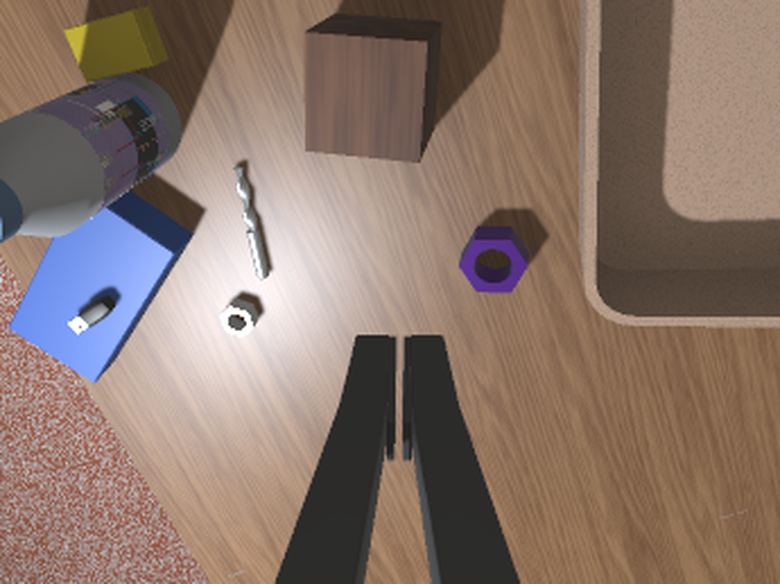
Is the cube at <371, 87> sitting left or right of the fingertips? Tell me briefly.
My answer: left.
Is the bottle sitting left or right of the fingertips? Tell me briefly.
My answer: left.
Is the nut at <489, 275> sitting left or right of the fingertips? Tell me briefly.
My answer: right.
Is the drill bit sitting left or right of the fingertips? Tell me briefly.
My answer: left.
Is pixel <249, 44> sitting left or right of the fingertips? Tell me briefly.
My answer: left.
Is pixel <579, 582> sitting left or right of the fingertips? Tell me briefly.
My answer: right.
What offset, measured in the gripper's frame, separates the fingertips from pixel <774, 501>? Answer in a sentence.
Pixel <774, 501> is 9.1 inches to the right, 9.0 inches down and 6.9 inches forward.
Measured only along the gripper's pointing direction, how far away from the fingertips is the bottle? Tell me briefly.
5.3 inches or so.
